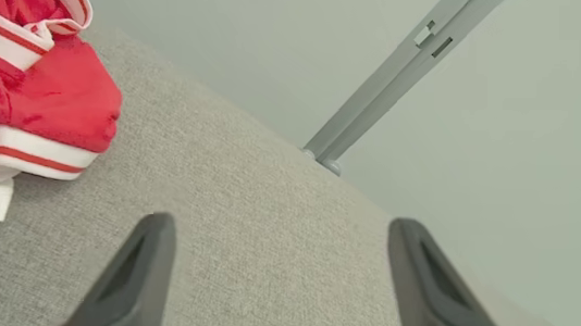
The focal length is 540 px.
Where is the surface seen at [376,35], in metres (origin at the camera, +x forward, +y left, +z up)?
(0.728, -0.113, 0.169)

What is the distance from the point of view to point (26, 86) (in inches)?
9.44

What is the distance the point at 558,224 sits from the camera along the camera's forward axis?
0.924m

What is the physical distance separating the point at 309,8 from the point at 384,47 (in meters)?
0.116

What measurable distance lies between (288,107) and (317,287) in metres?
0.475

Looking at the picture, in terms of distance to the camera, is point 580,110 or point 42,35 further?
point 580,110

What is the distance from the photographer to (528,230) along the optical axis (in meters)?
0.930

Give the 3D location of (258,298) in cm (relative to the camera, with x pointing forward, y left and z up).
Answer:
(28.7, 1.8, -7.4)

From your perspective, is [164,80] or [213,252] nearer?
[213,252]

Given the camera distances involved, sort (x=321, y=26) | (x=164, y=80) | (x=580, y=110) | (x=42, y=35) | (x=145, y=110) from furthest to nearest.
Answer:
(x=580, y=110) → (x=321, y=26) → (x=164, y=80) → (x=145, y=110) → (x=42, y=35)

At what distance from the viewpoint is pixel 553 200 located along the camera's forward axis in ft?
2.936

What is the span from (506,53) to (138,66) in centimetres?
55.4

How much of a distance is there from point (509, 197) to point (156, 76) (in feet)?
2.238

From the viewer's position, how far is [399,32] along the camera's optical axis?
72.7cm

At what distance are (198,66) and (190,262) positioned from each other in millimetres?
507

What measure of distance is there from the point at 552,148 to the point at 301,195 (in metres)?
0.583

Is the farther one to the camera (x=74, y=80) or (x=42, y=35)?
(x=74, y=80)

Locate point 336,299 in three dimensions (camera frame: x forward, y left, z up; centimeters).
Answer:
(33.5, -2.9, -8.7)

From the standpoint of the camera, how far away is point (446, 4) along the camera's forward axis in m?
0.712

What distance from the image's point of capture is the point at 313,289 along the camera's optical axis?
1.069 feet

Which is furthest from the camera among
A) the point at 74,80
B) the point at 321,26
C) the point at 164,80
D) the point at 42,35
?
the point at 321,26

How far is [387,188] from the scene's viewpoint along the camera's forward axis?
873 mm

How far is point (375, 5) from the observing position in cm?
70.7
